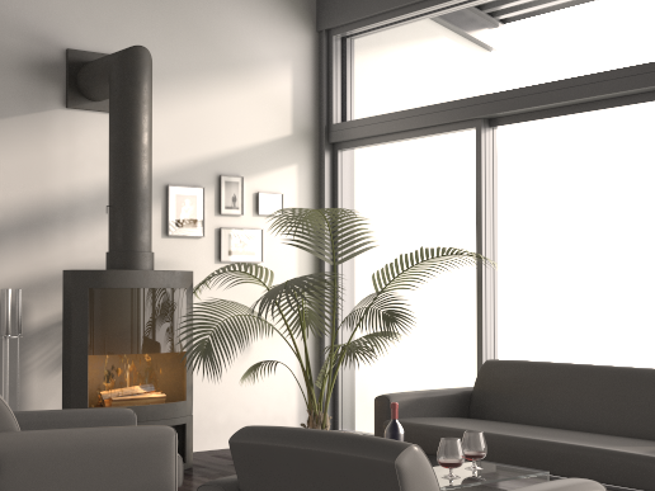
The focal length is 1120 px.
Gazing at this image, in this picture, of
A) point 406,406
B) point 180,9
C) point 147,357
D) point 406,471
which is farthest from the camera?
point 180,9

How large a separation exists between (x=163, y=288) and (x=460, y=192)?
336 centimetres

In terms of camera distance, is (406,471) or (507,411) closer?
(406,471)

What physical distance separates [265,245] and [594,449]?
3768 millimetres

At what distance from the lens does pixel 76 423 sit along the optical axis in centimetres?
534

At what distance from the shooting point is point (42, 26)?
23.7ft

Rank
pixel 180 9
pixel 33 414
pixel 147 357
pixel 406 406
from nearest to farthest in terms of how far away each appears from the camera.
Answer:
pixel 33 414, pixel 406 406, pixel 147 357, pixel 180 9

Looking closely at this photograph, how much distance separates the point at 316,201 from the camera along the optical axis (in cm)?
848

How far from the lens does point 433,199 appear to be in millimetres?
9194

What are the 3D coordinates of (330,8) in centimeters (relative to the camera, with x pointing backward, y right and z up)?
(-839, 3, 177)

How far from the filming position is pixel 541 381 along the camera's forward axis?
608cm

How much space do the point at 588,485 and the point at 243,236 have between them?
16.4 ft

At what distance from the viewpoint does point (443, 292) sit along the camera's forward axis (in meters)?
9.23

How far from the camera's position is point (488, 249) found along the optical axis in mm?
7219

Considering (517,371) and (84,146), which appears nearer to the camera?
(517,371)

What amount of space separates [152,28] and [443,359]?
140 inches

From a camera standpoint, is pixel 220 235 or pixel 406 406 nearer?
pixel 406 406

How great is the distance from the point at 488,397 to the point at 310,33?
11.3 feet

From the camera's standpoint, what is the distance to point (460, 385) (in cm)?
931

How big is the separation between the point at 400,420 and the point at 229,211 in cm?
255

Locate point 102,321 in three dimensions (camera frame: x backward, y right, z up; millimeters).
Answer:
(-6655, -1326, -449)

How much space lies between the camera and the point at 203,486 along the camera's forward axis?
11.1 ft

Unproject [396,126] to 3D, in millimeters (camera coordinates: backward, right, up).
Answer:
(-7816, 482, 828)
